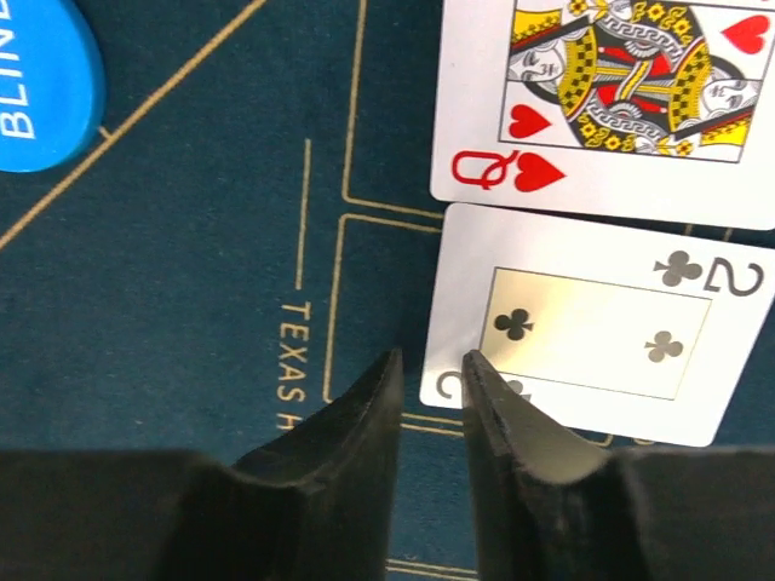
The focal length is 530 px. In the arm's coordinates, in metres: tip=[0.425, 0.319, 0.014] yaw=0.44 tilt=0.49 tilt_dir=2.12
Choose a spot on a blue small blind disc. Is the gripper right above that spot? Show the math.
Blue small blind disc: pixel (0, 73)
Spot straight below the gripper: (431, 357)
Error right in the image: about -0.100 m
Error up in the image: about 0.077 m
Image right, in the arm's axes = (cos(yaw), sin(yaw)) = (cos(0.44), sin(0.44)) = (0.905, 0.426)
Image up, in the arm's axes = (-sin(yaw), cos(yaw)) = (-0.426, 0.905)
Move = error right * image right + error up * image up = -0.100 * (0.905, 0.426) + 0.077 * (-0.426, 0.905) = (-0.123, 0.027) m
Goal = tip + move = (0.425, 0.319) + (-0.123, 0.027) = (0.302, 0.346) m
Length of the move = sqrt((-0.123)^2 + 0.027^2) = 0.126 m
Lined up (within 0.02 m)? 0.126 >= 0.02, so no
